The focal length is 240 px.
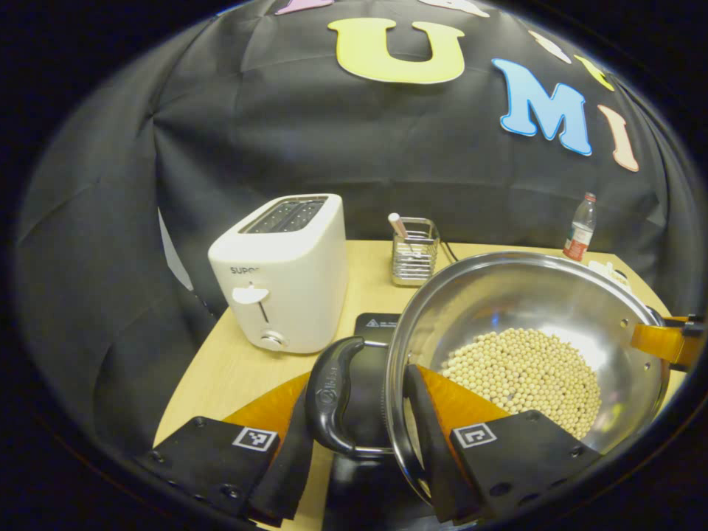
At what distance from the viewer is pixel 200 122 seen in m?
0.37

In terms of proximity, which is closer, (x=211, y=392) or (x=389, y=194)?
(x=211, y=392)

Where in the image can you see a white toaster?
[283,273]

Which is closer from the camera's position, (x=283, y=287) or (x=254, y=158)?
(x=283, y=287)

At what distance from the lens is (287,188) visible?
501 mm

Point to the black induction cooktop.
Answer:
(377,325)

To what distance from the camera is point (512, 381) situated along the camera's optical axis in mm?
146

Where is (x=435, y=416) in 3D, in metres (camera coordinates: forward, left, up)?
(0.072, -0.032, -0.068)

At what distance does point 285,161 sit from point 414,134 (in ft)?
0.95

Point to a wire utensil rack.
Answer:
(414, 251)

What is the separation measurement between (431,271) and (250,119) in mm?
539

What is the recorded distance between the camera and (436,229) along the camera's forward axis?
42.5 cm

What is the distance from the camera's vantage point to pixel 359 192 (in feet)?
1.67

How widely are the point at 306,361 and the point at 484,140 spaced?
0.61 m

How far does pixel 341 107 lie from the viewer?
389 mm

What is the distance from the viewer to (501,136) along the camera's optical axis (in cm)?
39.9

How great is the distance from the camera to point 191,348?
52.4cm

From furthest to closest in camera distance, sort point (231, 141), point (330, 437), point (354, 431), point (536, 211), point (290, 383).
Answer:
point (536, 211) > point (231, 141) > point (354, 431) > point (290, 383) > point (330, 437)

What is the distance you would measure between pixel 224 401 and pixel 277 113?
0.59 meters

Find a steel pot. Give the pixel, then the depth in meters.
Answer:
(523, 294), 0.199 meters

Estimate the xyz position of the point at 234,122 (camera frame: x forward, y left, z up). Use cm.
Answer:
(39.1, 27.3, 36.9)
